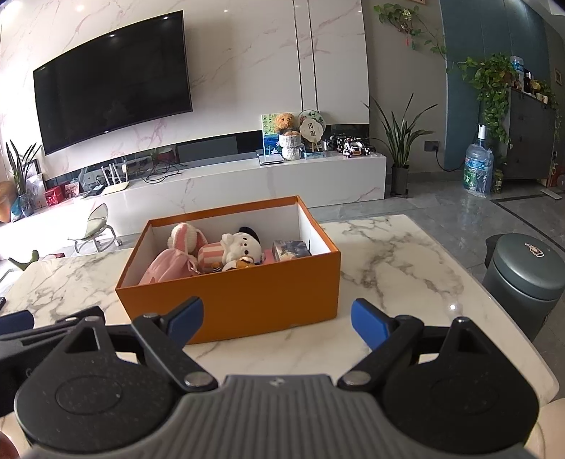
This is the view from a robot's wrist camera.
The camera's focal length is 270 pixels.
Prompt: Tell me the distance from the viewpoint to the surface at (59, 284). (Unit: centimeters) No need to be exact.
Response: 47 cm

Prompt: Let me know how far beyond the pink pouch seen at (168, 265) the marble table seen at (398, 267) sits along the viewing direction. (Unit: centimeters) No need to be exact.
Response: 11 cm

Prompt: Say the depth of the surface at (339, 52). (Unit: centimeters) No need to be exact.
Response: 148 cm

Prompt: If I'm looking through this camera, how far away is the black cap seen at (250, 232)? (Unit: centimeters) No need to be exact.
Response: 49 cm

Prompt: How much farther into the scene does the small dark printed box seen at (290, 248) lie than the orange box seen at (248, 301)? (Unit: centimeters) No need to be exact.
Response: 14 cm

